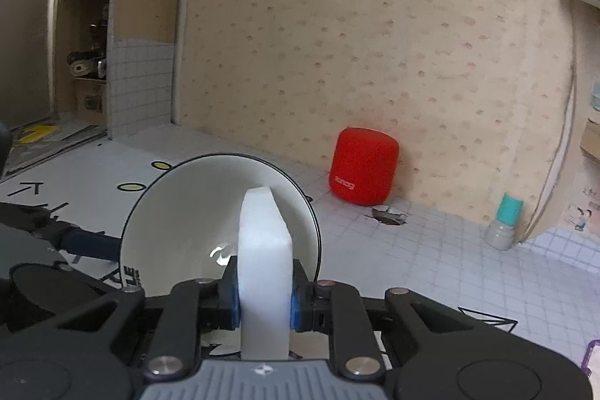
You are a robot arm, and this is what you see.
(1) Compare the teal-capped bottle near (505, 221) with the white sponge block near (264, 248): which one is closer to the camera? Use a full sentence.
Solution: Comparing the teal-capped bottle near (505, 221) and the white sponge block near (264, 248), the smaller distance from the camera belongs to the white sponge block.
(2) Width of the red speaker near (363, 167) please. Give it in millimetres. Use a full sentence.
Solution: The red speaker near (363, 167) has a width of 77 mm.
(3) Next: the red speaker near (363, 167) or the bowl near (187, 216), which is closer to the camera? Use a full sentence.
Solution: Between the red speaker near (363, 167) and the bowl near (187, 216), the one more in the foreground is the bowl.
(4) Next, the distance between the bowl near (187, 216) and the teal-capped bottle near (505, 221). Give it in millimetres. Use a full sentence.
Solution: Measured point to point, the bowl near (187, 216) and the teal-capped bottle near (505, 221) are 339 mm apart.
